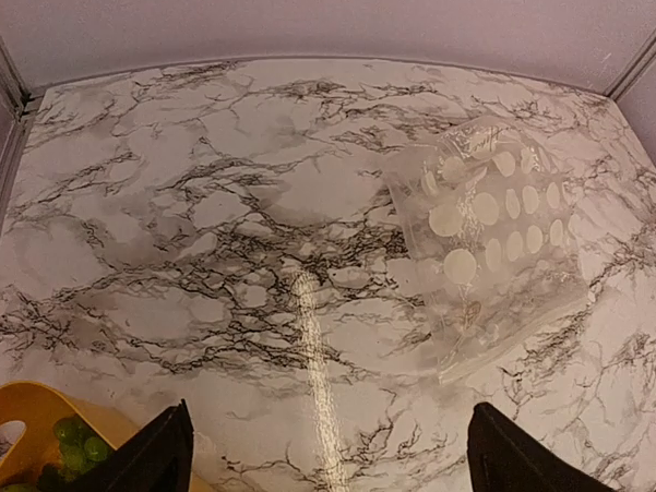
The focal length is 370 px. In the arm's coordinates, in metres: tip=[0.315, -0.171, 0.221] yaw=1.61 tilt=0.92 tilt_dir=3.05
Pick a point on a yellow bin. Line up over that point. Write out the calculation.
Yellow bin: at (33, 404)
Going straight down, the gripper lands at: (288, 418)
Offset right in the image ≈ -0.185 m
Offset up in the image ≈ -0.012 m, after correcting for the viewing angle (in raw pixels, the point is above the landing spot)
Image right, in the arm's axes = (cos(yaw), sin(yaw)) = (cos(1.61), sin(1.61)) = (-0.039, 0.999)
Image up, in the arm's axes = (-sin(yaw), cos(yaw)) = (-0.999, -0.039)
Move = offset right × image right + offset up × image up = -0.185 × (-0.039, 0.999) + (-0.012) × (-0.999, -0.039) = (0.019, -0.184) m
Target = tip + move = (0.315, -0.171) + (0.019, -0.184) = (0.334, -0.355) m
Length of the move = √(0.019² + (-0.184)²) = 0.185 m
Lined up before the move (within 0.02 m)? 0.185 ≥ 0.02, so no
